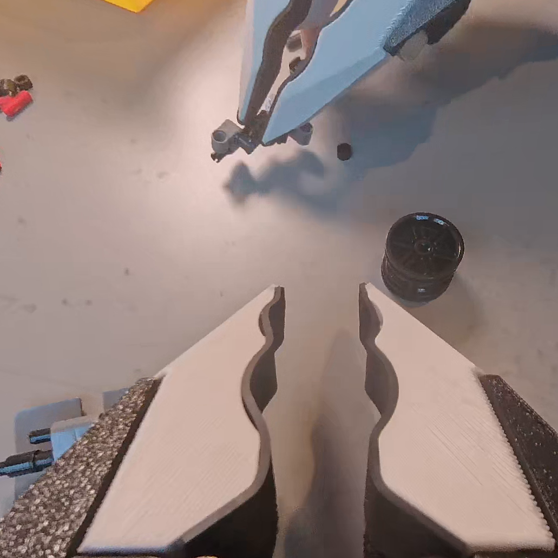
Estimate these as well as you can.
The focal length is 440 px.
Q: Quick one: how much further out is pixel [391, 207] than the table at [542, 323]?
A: About 3.8 centimetres.
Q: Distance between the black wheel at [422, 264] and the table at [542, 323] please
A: About 5.6 centimetres.
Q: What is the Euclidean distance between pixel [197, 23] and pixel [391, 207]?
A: About 16.8 centimetres.
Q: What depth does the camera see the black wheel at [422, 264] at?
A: About 16.5 centimetres.
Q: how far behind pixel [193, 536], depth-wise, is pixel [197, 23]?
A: About 22.1 centimetres.
